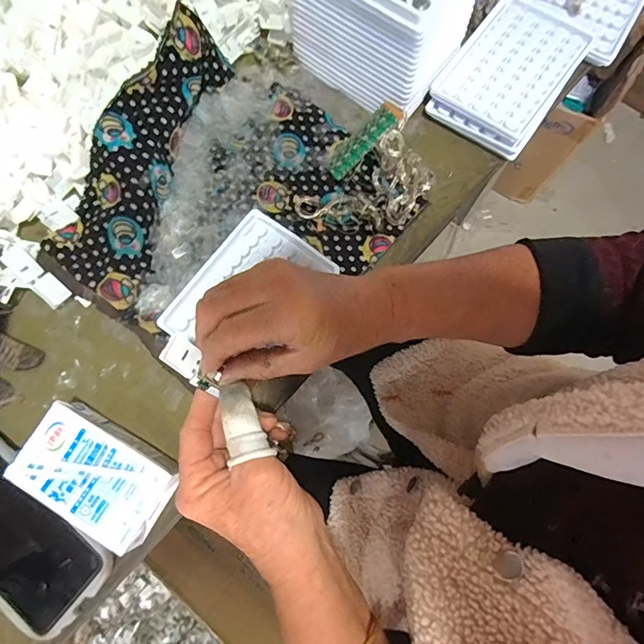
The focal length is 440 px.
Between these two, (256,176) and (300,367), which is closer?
(300,367)

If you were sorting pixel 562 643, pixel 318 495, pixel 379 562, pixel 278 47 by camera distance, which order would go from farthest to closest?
pixel 318 495 → pixel 278 47 → pixel 379 562 → pixel 562 643

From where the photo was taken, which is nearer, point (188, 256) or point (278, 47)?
point (188, 256)

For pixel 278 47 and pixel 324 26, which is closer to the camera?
pixel 324 26

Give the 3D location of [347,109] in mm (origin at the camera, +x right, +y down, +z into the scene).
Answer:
(24, -205, 430)

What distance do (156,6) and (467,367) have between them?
0.486m

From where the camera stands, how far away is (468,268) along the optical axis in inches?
12.08

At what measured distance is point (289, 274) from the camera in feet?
0.842

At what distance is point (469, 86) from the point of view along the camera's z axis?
40.9 cm

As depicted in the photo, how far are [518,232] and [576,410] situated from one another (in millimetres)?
1041

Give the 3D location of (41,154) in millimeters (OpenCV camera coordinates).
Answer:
(-247, -147, 383)

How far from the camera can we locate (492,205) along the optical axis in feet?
3.834

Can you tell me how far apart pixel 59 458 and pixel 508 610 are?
1.014 ft

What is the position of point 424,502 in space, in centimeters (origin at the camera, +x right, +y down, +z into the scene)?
(6.6, 11.7, 28.0)

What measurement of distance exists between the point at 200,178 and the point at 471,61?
27.5 centimetres

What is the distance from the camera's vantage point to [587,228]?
3.870ft

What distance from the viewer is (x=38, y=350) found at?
370 mm

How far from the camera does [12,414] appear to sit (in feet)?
1.187

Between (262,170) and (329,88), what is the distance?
112 millimetres

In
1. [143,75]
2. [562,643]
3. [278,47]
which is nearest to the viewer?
[562,643]

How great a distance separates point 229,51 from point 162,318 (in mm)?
268

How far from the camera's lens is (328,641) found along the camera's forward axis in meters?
0.247

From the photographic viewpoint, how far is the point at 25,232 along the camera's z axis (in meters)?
0.395
